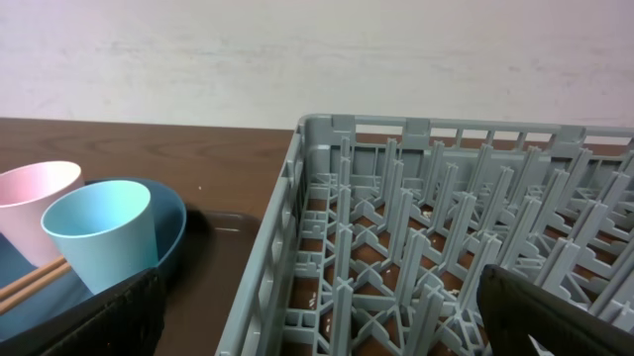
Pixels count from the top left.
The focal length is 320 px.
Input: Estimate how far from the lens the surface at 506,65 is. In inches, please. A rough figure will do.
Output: about 21 in
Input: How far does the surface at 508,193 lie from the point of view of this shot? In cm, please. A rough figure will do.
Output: about 39 cm
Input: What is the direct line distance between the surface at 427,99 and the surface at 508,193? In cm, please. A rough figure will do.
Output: about 24 cm
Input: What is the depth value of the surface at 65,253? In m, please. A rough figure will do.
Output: about 0.24 m
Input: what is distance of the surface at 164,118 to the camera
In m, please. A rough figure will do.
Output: about 0.63 m
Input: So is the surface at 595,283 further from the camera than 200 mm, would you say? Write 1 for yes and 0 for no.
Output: 1
